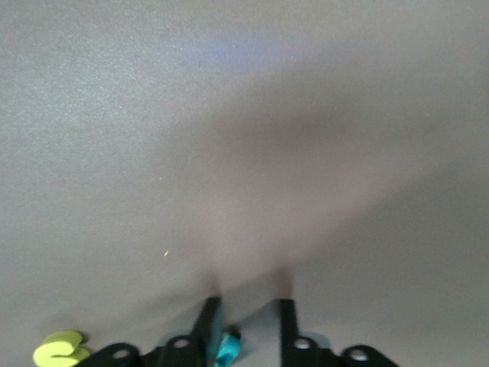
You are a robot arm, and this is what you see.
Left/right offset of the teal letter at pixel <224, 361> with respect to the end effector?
Left by 1.3 cm

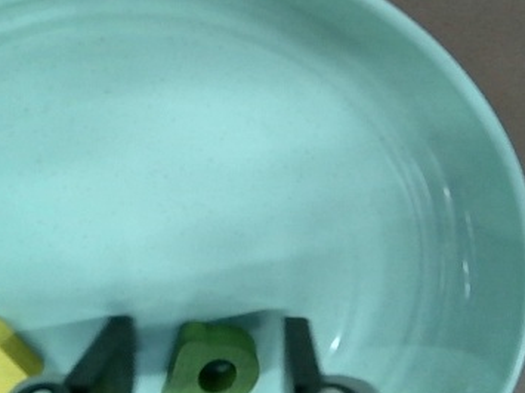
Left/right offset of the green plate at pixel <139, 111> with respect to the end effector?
Left by 1.4 cm

